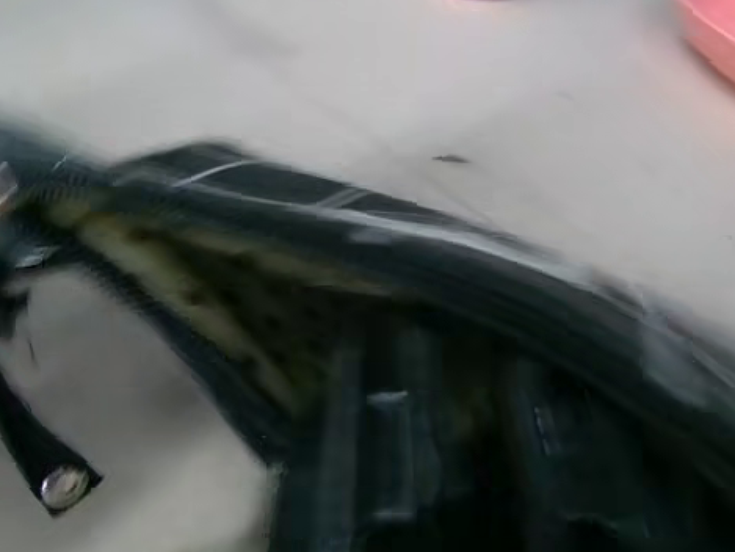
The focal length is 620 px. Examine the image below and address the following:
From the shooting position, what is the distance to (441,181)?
0.239 meters

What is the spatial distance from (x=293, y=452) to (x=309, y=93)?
23.9 centimetres

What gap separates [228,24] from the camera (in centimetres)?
32.5

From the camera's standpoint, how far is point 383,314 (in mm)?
76

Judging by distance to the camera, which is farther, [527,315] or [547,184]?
[547,184]

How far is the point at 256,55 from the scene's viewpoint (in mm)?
302

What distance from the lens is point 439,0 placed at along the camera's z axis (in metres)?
0.338

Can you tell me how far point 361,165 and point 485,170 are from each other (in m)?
0.049

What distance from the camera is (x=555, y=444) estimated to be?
0.063 metres

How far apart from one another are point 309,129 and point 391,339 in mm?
204

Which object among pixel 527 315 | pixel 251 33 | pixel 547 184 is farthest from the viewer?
pixel 251 33

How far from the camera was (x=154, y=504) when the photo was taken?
15.7 cm

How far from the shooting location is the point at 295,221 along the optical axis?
0.275 feet

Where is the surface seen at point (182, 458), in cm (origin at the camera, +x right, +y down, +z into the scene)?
(-4.8, 4.8, 16.3)

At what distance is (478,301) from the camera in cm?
7.0

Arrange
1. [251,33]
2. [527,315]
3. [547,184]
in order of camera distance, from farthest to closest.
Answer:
1. [251,33]
2. [547,184]
3. [527,315]

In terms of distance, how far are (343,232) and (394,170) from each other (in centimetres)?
16.9

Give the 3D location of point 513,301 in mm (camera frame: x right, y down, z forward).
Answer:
(17, 3, 69)

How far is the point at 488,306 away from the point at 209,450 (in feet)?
0.385

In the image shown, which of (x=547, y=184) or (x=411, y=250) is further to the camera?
(x=547, y=184)

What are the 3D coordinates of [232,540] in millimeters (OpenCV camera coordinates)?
(-33, 65, 152)
